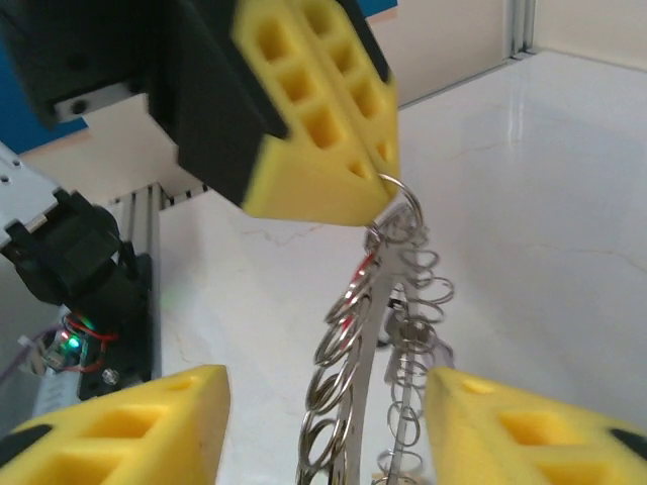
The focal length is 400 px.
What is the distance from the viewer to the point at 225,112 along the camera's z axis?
0.096 m

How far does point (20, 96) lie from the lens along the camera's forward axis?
0.562 meters

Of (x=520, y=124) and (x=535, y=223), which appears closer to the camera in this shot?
(x=535, y=223)

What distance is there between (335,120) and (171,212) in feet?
1.806

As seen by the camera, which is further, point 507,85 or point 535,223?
point 507,85

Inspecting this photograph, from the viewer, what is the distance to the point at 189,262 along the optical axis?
0.494 metres

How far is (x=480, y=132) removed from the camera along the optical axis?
0.541m

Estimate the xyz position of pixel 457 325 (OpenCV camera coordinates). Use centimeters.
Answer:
(11.3, 6.9, 32.8)

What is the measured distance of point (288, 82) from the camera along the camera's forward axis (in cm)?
9.8

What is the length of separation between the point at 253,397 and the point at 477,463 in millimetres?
292

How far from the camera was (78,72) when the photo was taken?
106mm

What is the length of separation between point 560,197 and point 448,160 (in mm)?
147

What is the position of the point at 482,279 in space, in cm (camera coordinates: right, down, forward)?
(14.5, 3.3, 35.7)

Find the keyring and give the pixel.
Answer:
(351, 330)

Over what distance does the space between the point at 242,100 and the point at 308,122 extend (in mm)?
19

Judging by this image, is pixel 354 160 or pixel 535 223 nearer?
pixel 354 160

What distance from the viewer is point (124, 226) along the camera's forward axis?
1.986ft

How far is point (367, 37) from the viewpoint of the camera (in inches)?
4.50
